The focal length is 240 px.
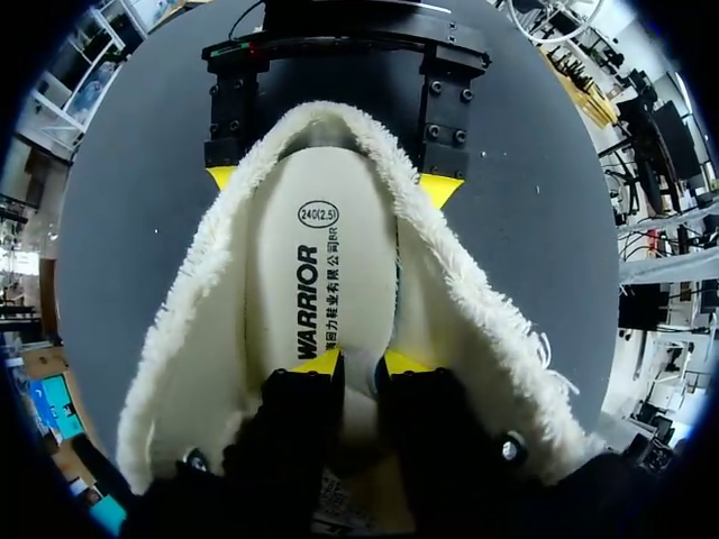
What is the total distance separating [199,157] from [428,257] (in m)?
0.154

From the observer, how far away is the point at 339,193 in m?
0.101

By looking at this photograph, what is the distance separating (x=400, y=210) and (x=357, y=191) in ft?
0.095

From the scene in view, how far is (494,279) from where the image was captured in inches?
4.86

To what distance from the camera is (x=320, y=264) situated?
0.101 m

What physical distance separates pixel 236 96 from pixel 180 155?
0.084 meters

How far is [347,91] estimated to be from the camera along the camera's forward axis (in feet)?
0.419

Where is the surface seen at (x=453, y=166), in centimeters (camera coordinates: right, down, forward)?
(3.9, -4.1, 9.0)

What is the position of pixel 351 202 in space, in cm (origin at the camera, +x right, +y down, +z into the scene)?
(-0.5, -2.7, 10.2)

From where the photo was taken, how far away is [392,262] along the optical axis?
0.334 feet

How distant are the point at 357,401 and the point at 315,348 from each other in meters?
0.033

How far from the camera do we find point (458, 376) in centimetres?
7.1

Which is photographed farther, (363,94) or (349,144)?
(363,94)

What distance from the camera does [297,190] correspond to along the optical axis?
0.100 meters

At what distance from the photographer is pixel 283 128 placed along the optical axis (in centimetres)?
8.0

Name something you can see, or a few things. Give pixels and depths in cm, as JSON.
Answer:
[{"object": "white insole", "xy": [327, 258], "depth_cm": 10.1}]

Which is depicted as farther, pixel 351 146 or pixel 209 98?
pixel 209 98
